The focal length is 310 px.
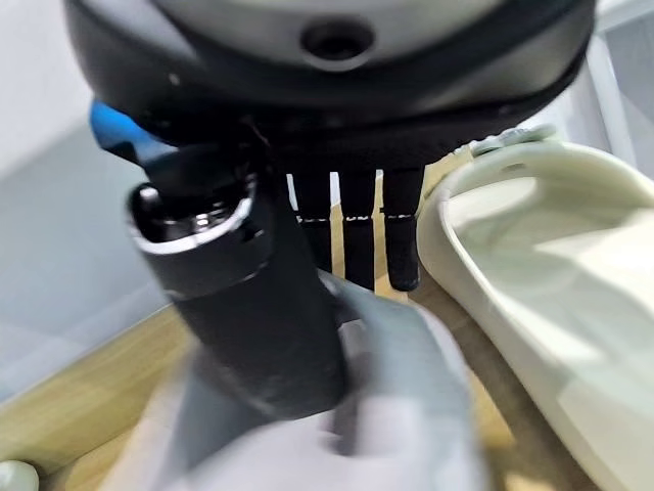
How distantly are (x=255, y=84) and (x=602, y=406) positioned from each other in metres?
0.15

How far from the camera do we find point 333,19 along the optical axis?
0.04m

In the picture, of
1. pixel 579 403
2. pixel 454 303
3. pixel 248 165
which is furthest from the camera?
pixel 454 303

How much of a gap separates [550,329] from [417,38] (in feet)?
0.47

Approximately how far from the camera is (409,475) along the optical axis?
67mm

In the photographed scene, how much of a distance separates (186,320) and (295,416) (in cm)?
3.9

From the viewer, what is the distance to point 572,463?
123 mm

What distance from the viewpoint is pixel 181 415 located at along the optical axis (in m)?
0.08

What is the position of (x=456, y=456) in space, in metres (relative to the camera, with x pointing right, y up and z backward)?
(0.032, -0.049, -0.075)

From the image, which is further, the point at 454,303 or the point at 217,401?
the point at 454,303

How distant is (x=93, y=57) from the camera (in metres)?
0.04

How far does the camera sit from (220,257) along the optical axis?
0.06m

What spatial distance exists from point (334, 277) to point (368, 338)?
0.74 inches

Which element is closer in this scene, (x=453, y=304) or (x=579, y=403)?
(x=579, y=403)

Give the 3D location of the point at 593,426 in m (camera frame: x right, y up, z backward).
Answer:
(0.096, -0.061, -0.110)

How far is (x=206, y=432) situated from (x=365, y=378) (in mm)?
48

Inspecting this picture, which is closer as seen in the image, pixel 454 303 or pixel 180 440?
pixel 180 440

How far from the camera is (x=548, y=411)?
4.83 inches

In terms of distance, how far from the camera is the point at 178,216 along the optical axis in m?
0.06

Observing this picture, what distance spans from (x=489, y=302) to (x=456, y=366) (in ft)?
0.19

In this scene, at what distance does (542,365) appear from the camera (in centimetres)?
12.6

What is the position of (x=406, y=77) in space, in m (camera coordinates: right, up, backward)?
(0.012, 0.026, -0.045)

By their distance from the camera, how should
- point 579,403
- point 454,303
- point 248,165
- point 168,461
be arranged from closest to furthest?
point 248,165
point 168,461
point 579,403
point 454,303
